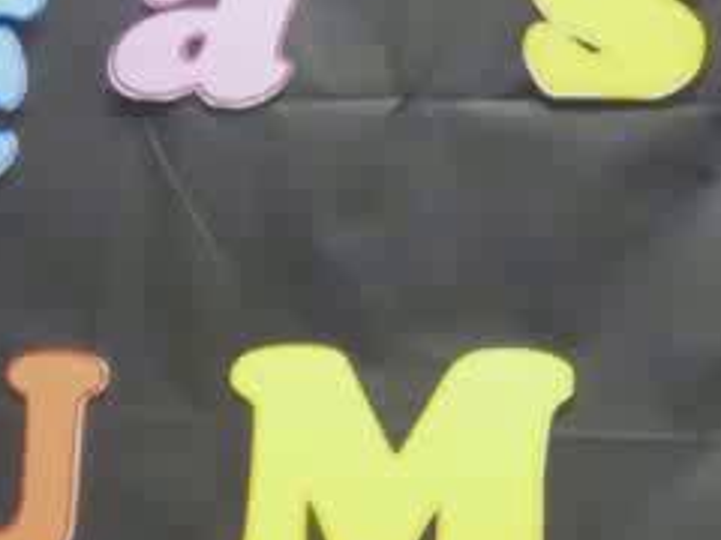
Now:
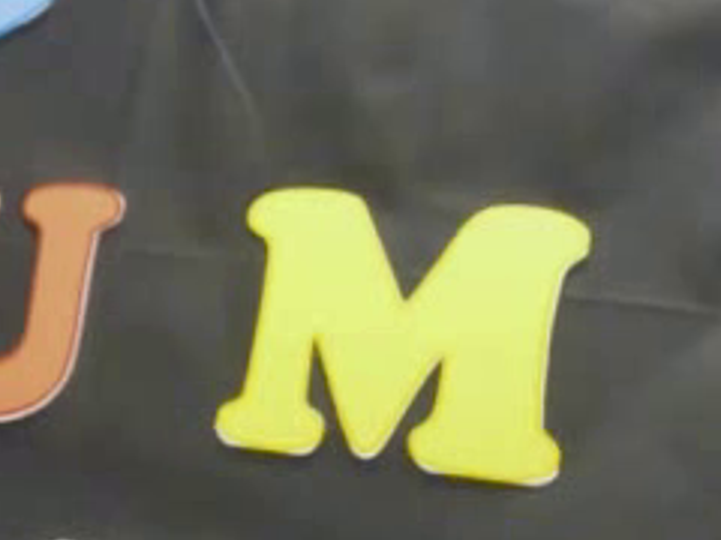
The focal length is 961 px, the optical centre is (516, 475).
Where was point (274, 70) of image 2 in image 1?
[242, 221]
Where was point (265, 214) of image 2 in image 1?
[248, 373]
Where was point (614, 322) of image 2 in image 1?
[606, 458]
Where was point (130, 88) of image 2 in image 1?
[100, 247]
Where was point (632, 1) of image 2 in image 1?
[592, 124]
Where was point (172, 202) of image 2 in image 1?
[154, 364]
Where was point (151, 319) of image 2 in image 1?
[144, 486]
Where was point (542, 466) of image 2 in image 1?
out of view
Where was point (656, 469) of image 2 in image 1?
out of view
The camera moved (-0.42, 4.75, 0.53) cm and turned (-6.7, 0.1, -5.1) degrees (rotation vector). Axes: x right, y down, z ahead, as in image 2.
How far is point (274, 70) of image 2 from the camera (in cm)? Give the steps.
Match in image 1: (242, 221)
Lens distortion: too large to triangulate
Depth by eye ~ 91.3 cm
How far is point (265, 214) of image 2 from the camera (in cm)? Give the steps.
Match in image 1: (248, 373)
Lens distortion: too large to triangulate
Depth by eye ~ 93.1 cm
